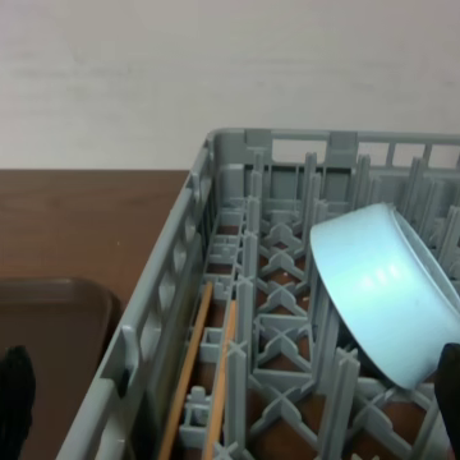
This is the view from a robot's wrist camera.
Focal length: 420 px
[INFO] the white cup distance (gripper tips) (cm): 15.6
